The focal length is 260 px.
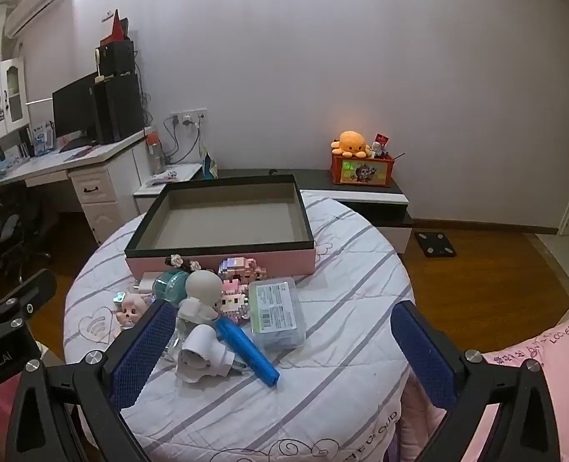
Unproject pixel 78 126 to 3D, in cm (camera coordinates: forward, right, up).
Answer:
(119.0, -136.3, 69.0)

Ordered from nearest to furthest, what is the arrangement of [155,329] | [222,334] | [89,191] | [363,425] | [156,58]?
[155,329]
[363,425]
[222,334]
[89,191]
[156,58]

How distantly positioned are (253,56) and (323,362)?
56.26 inches

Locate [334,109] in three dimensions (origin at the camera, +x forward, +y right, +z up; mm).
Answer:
(1314, 281, 678)

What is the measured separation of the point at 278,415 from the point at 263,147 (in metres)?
1.422

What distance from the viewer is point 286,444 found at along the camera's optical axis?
0.179 meters

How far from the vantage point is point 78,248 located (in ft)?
4.892

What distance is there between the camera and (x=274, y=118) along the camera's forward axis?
4.450 feet

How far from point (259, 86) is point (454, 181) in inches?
55.54

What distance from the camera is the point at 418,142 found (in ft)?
4.500

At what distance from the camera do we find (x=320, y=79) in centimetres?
121.8

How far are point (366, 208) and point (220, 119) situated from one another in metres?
0.957

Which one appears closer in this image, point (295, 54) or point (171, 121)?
point (295, 54)

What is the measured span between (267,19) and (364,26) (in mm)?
528

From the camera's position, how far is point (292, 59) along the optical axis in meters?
1.159

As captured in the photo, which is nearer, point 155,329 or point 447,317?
point 155,329

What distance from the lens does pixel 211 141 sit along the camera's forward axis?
4.724ft

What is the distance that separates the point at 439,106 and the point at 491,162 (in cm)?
63.5

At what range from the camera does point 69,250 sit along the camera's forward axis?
146.7 cm

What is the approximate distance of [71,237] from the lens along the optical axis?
159.1 cm

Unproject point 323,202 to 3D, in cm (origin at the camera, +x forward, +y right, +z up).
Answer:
(53.9, 8.3, 5.9)

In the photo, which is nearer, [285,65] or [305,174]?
[285,65]

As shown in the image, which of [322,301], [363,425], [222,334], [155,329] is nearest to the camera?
[155,329]
